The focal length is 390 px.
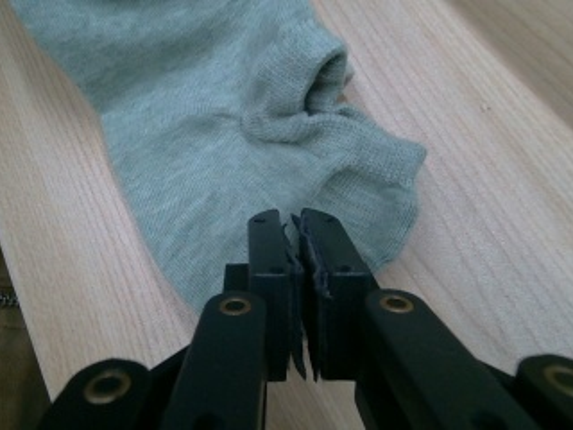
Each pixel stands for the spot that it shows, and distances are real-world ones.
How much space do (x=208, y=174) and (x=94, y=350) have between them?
6.4 centimetres

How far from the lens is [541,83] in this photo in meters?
0.129

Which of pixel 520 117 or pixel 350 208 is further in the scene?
pixel 520 117

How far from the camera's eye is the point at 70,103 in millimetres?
138

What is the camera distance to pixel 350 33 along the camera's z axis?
138mm

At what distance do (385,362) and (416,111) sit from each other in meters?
0.094

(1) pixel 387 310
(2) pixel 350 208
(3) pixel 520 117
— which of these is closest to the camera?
(1) pixel 387 310

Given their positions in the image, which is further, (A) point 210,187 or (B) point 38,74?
(B) point 38,74

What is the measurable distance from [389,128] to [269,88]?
0.139 ft

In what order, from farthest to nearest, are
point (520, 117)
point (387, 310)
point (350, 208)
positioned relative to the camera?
point (520, 117)
point (350, 208)
point (387, 310)

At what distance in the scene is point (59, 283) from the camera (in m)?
0.119

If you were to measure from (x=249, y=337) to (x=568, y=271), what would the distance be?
3.95 inches

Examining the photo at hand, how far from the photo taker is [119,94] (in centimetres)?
12.8

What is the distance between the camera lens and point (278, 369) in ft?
0.228

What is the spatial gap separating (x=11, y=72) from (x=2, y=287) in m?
0.087

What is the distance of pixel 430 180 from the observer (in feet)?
0.400

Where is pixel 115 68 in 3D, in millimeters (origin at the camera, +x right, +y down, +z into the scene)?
(-57, -49, 126)

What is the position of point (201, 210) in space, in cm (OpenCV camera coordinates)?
(-2.4, -0.1, 10.8)

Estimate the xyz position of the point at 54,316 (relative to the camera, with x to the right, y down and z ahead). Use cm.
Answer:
(-7.3, 3.2, 11.7)

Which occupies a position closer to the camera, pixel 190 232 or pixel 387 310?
pixel 387 310

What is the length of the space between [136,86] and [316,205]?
0.247 ft

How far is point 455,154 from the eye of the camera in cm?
12.3

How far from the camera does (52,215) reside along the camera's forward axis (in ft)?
0.413
